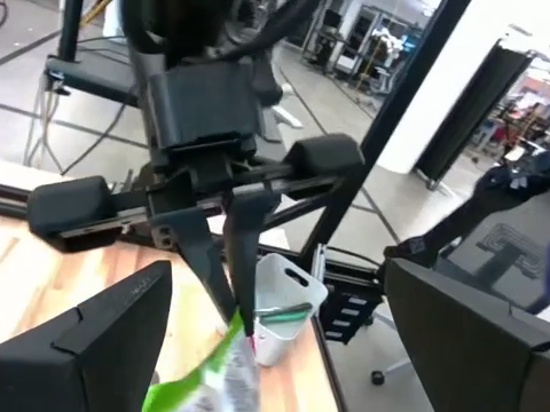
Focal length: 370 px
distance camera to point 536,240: 1.83m
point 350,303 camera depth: 0.92m
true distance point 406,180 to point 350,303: 4.24m
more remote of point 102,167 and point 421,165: point 421,165
